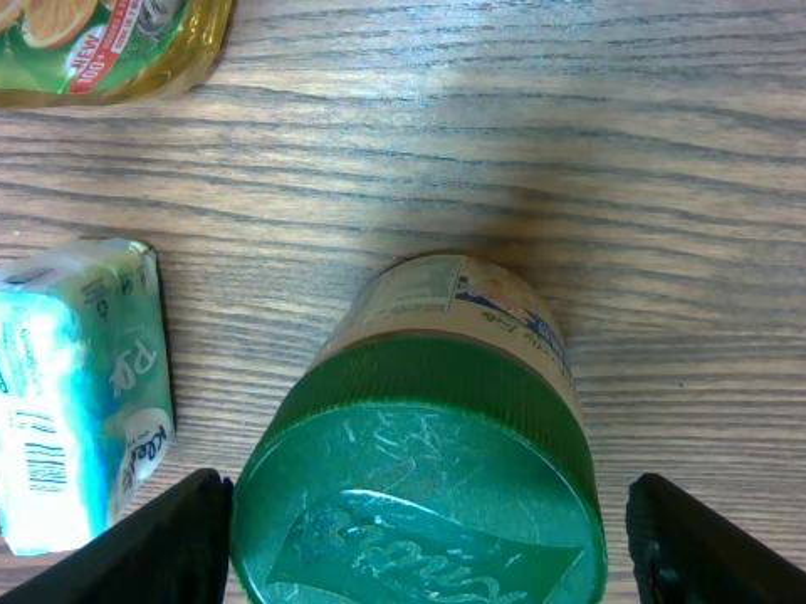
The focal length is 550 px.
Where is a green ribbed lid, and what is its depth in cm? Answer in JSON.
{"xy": [415, 494], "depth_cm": 8.2}
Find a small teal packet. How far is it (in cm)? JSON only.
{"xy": [56, 319], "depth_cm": 12.8}
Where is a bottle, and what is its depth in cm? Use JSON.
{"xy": [4, 52], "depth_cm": 8.9}
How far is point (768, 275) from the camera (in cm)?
15.3
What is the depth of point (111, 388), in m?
0.147
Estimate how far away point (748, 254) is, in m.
0.152
